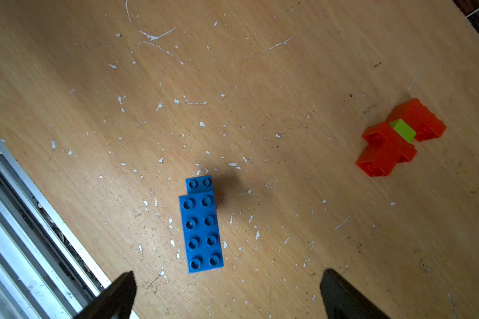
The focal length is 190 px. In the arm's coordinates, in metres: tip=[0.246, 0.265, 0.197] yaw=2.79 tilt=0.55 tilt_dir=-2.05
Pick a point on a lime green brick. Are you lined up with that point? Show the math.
Lime green brick: pixel (399, 125)
Spot straight below the gripper: (217, 241)
Offset right in the picture ≈ 0.261 m
Offset up in the picture ≈ 0.130 m
Picture right, in the arm's axes = (cos(yaw), sin(yaw)) = (cos(2.79), sin(2.79)) = (-0.939, 0.344)
Picture up, in the arm's axes = (-sin(yaw), cos(yaw)) = (-0.344, -0.939)
Move = offset right × picture right + offset up × picture up = 0.261 × (-0.939, 0.344) + 0.130 × (-0.344, -0.939) = (-0.290, -0.032) m
New position = tip + move = (0.246, 0.265) + (-0.290, -0.032) = (-0.044, 0.233) m
Length of the move = √((-0.290)² + (-0.032)²) = 0.292 m
Lined up (within 0.02 m)? 0.292 ≥ 0.02, so no
